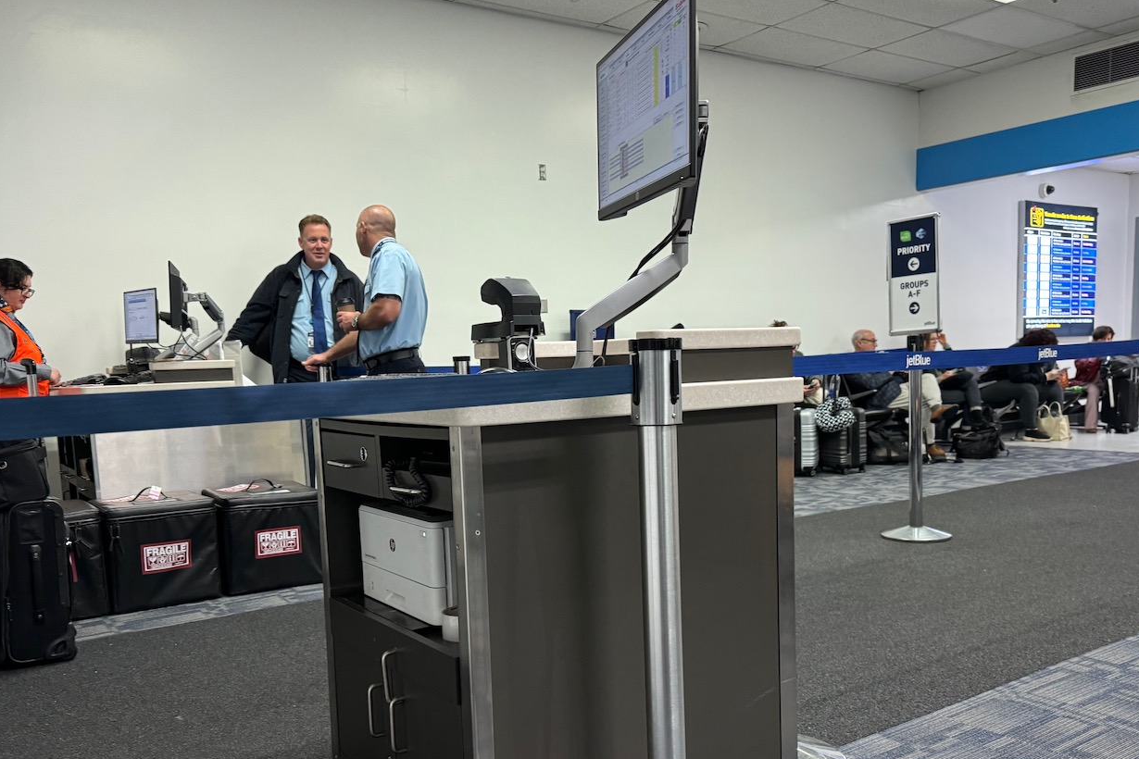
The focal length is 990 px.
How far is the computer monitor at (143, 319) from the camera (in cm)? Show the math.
Endpoints: (140, 289), (142, 344)
Real size: about 27.2 cm
Apparent size = sqrt((142 - 140)^2 + (344 - 289)^2) = 55 px
Depth = focal length * real size / apparent size = 990 * 27.2 / 55 = 489.6 cm
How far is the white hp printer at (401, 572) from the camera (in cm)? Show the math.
Endpoints: (419, 510), (419, 620)
Real size: about 19.2 cm
Apparent size = 620 - 510 = 110 px
Depth = focal length * real size / apparent size = 990 * 19.2 / 110 = 172.8 cm
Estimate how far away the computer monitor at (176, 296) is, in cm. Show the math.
Endpoints: (169, 260), (177, 330)
Real size: about 33.3 cm
Apparent size = sqrt((177 - 169)^2 + (330 - 260)^2) = 70 px
Depth = focal length * real size / apparent size = 990 * 33.3 / 70 = 471.0 cm
